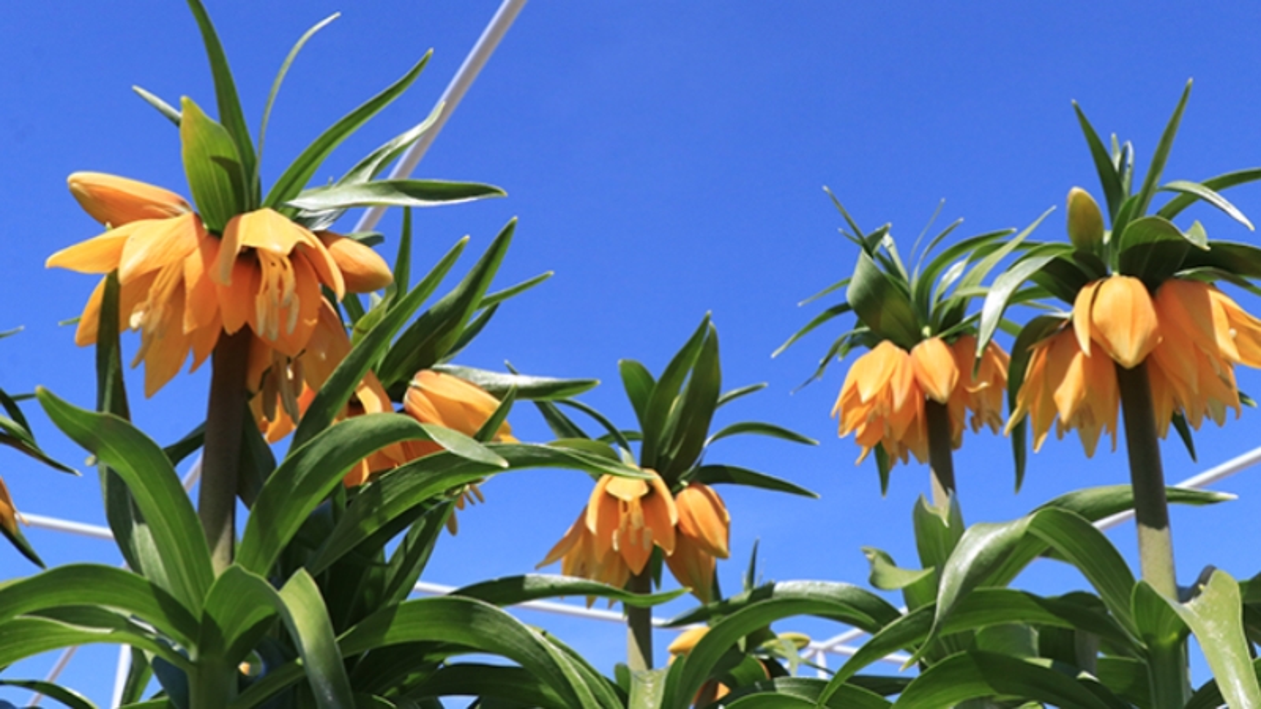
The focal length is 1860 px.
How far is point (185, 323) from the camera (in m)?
0.84
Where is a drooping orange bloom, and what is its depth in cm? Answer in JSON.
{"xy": [205, 274], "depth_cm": 84.1}
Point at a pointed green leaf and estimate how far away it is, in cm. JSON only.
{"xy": [145, 492], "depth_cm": 77.9}
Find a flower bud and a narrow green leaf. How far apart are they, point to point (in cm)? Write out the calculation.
Flower bud: at (123, 199), depth ≈ 87.9 cm
Narrow green leaf: at (431, 487), depth ≈ 80.8 cm
Gap in the image plane ≈ 20.1 cm
Depth gap = 87.9 - 80.8 = 7.1 cm
Total distance = sqrt(gap in the image plane^2 + depth gap^2) = sqrt(20.1^2 + 7.1^2) = 21.3 cm
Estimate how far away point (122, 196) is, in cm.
87.9
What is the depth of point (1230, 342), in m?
0.95
